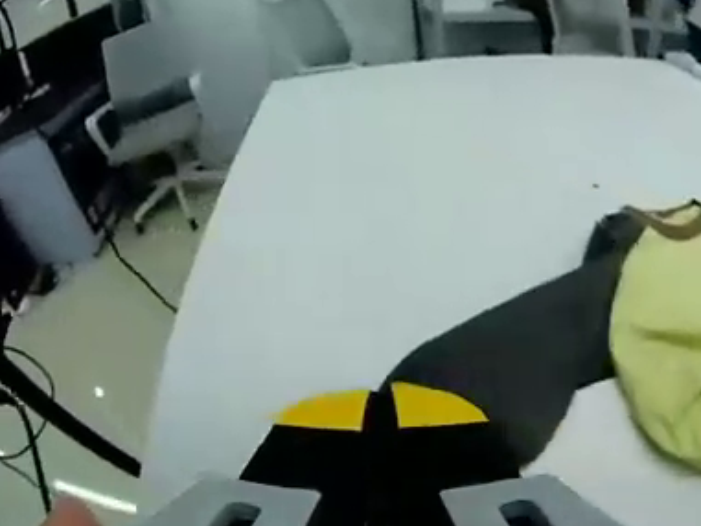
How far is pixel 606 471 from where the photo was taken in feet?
0.62

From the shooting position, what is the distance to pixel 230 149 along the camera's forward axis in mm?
2293

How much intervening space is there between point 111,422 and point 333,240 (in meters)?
1.17

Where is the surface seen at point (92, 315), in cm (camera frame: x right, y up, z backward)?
(-110.9, -25.9, -141.2)

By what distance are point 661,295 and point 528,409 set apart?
0.560 feet

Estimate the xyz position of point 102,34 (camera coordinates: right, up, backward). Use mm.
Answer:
(-1757, 1473, -1932)

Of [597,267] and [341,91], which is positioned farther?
[341,91]

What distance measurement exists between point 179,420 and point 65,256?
1.91 metres

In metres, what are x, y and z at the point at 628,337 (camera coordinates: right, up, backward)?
(0.214, -0.066, -0.246)

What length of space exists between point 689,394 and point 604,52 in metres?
1.50

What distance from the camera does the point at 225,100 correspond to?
2.08 meters

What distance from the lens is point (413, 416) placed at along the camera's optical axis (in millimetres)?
90

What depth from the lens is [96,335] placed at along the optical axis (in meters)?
1.33

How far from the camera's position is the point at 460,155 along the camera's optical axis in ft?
1.58

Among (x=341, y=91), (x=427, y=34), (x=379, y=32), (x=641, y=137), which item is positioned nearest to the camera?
(x=641, y=137)

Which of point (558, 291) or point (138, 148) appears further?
point (138, 148)

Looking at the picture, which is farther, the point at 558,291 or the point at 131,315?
the point at 131,315

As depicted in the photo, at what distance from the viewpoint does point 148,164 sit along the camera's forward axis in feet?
6.17

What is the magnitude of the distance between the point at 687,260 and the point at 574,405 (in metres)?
0.21

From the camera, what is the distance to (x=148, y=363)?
1.22 metres

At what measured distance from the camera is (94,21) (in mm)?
1870

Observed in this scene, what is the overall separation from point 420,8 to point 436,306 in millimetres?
2230

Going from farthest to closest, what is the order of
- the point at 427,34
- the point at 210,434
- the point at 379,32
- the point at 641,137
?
the point at 379,32 → the point at 427,34 → the point at 641,137 → the point at 210,434
